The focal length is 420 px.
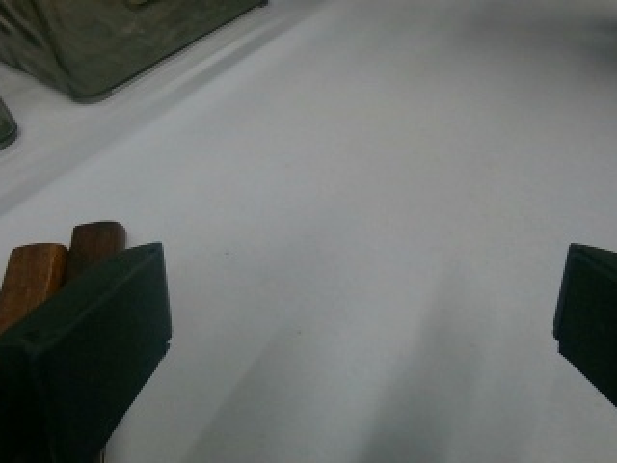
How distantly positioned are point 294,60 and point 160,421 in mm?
192

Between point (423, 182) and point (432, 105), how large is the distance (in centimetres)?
6.0

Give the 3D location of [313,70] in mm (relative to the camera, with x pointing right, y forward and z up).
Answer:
(3, 231, 89)

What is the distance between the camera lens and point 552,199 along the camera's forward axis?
0.18 meters

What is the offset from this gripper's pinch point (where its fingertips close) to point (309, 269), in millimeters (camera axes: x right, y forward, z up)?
(-13, 37, -6)

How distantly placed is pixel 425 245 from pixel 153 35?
0.543 ft

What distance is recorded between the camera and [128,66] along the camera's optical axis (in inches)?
8.03

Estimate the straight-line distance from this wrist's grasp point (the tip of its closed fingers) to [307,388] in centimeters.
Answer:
4.3

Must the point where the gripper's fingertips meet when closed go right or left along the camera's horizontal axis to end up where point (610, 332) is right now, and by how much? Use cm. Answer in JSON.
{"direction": "right", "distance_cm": 4.0}

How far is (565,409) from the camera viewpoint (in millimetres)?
124

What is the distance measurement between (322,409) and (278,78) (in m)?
0.17

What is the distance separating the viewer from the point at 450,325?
0.459 feet

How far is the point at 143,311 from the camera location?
0.254ft

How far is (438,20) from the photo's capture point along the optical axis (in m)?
0.28

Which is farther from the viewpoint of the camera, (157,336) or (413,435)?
(413,435)

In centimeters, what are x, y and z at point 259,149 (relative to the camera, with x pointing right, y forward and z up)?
(-2.2, 18.7, 3.6)

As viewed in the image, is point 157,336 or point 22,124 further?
point 22,124

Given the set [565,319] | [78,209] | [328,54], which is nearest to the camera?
[565,319]

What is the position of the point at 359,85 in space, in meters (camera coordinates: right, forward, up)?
(0.028, 0.225, 0.078)

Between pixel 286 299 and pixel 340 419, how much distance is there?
4.2 cm

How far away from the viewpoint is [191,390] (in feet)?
0.40

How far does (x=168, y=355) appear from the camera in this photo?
0.13m

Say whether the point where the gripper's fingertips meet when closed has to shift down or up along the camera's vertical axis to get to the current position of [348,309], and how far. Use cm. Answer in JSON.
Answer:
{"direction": "down", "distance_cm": 1.9}

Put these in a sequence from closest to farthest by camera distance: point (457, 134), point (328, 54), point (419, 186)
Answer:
point (419, 186) < point (457, 134) < point (328, 54)

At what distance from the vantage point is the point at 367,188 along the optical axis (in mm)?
177

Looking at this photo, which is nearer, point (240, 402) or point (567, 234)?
point (240, 402)

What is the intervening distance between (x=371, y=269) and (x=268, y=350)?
0.05 meters
